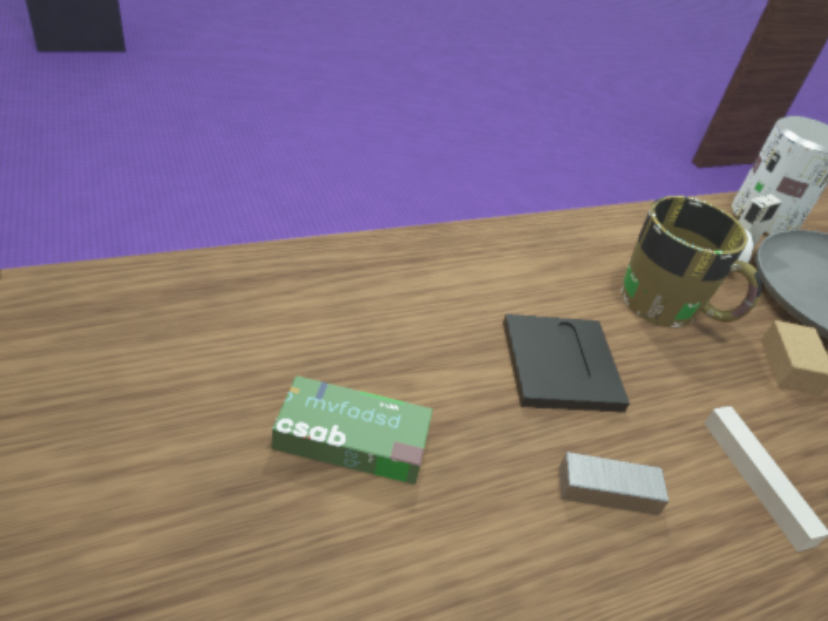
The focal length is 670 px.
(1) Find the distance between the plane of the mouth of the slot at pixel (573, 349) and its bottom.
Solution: ~3 mm
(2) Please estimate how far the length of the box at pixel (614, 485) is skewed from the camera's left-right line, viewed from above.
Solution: ~6°
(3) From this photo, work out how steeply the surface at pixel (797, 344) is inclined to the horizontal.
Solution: ~0°
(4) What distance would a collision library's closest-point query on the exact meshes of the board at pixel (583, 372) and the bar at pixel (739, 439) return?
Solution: ~62 mm
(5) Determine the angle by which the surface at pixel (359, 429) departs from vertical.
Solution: ~90°
